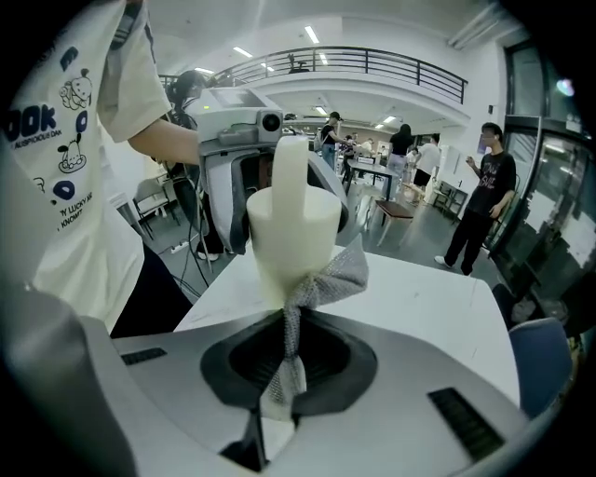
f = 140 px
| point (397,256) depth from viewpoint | 1.443 m |
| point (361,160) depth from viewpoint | 2.049 m |
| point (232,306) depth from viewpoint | 0.209 m |
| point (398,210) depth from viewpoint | 1.359 m |
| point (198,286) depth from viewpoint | 1.104 m |
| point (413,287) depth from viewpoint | 0.237 m |
